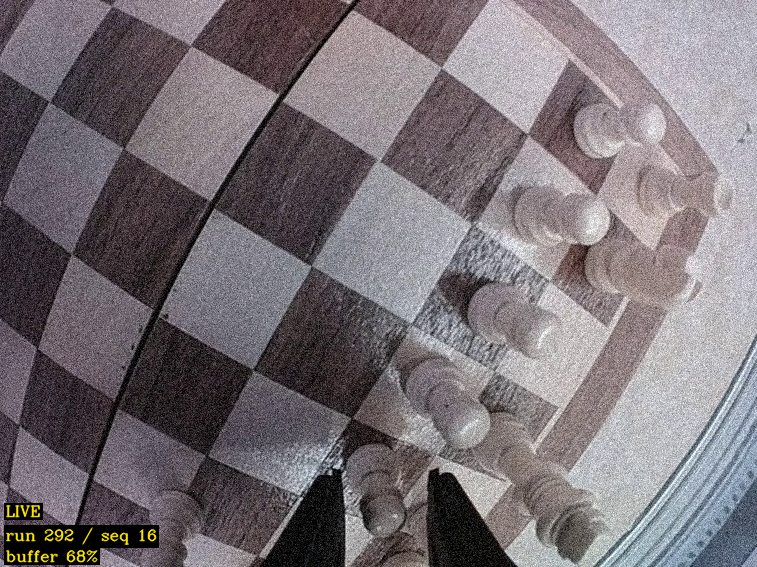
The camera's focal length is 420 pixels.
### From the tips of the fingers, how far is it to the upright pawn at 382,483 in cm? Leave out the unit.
0.5

